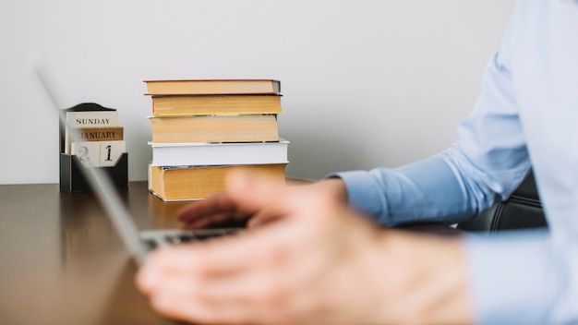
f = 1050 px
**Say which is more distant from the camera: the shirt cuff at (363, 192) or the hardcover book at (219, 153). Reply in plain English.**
Depth comparison of the shirt cuff at (363, 192) and the hardcover book at (219, 153): the farther is the hardcover book.

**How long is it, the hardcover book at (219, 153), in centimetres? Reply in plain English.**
Measured end to end, the hardcover book at (219, 153) is approximately 21.2 cm.

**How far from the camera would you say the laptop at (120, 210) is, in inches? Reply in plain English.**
In this image, the depth of the laptop at (120, 210) is roughly 41.8 in.

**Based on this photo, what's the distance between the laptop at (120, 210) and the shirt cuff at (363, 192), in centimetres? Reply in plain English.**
A string stretched from the laptop at (120, 210) to the shirt cuff at (363, 192) would measure 44.0 cm.

